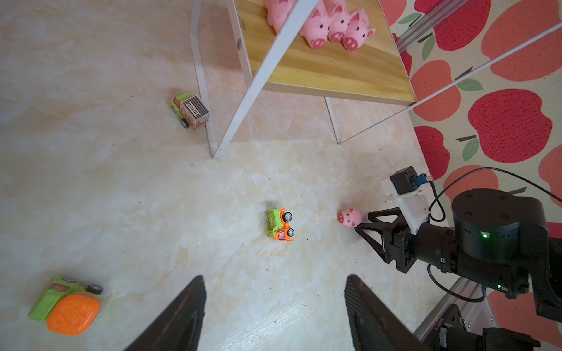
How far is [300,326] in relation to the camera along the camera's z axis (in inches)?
11.48

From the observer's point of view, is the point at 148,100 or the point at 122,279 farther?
the point at 148,100

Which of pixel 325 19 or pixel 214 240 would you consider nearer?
pixel 325 19

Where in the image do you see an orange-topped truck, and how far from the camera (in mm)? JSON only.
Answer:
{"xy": [68, 305], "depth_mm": 162}

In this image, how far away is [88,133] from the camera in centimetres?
22.6

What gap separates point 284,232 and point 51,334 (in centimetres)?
24.8

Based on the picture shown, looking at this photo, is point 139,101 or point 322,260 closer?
point 139,101

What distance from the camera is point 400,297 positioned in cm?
41.4

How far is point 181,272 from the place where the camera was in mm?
236

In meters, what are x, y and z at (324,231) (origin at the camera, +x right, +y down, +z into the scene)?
(0.088, 0.104, 0.360)

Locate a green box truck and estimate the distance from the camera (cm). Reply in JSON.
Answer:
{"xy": [191, 110], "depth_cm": 25.7}

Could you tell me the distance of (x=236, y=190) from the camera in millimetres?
298

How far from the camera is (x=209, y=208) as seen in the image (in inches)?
10.67

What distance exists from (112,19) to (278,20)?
0.261 m

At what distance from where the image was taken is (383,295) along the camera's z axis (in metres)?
0.391

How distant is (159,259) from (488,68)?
2.872ft

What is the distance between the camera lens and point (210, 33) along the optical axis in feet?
1.140

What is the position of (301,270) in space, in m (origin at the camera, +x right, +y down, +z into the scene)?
(0.041, 0.149, 0.317)

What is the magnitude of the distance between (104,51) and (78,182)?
6.52 inches
